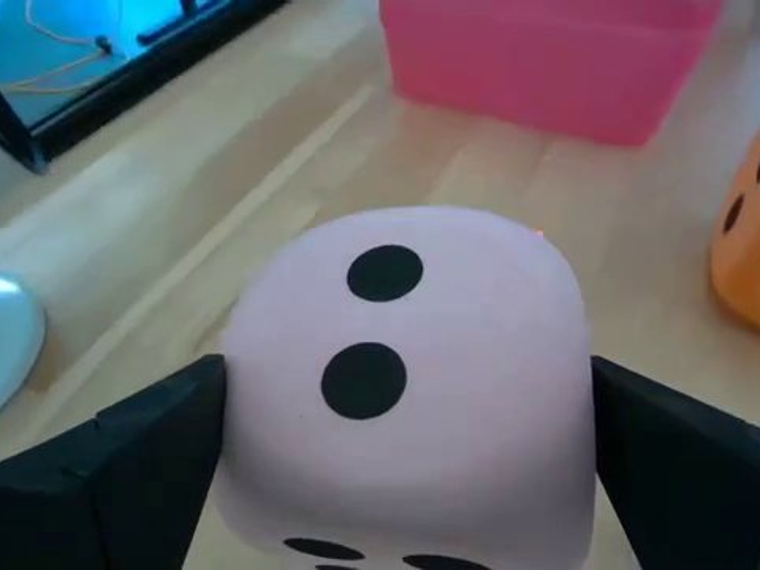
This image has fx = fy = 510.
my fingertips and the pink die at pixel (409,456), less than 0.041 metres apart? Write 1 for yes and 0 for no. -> 1
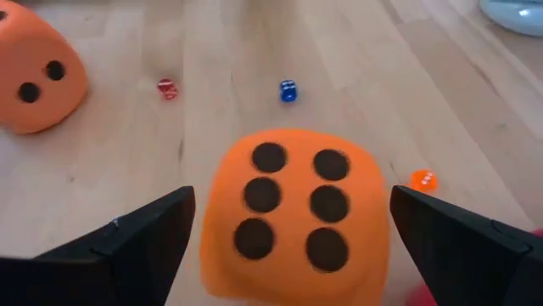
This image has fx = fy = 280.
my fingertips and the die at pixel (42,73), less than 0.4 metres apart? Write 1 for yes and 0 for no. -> 1
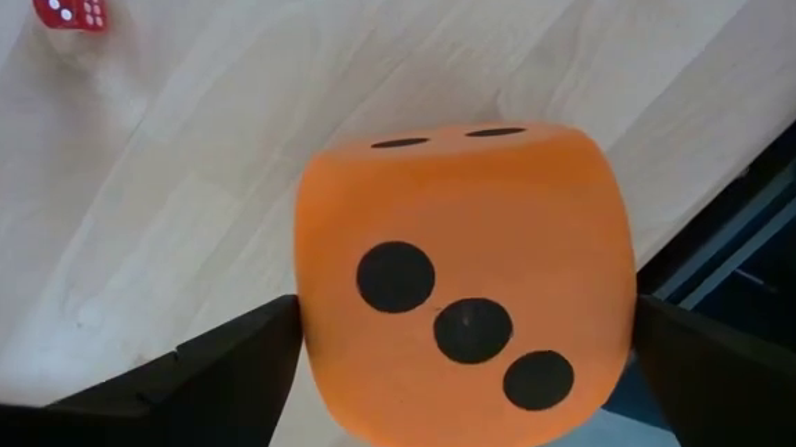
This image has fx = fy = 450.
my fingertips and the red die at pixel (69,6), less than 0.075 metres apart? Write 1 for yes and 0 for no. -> 0
